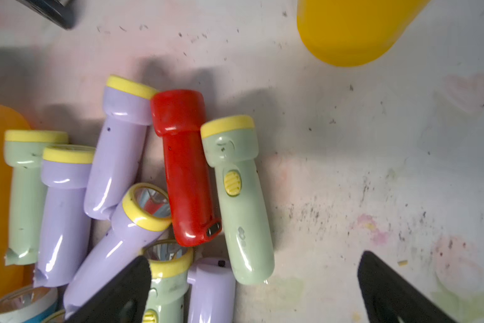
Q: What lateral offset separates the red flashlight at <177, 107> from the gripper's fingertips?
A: 6.0 centimetres left.
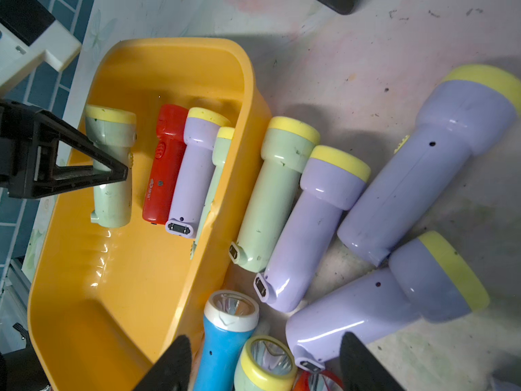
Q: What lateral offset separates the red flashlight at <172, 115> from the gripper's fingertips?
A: 9.1 centimetres left.
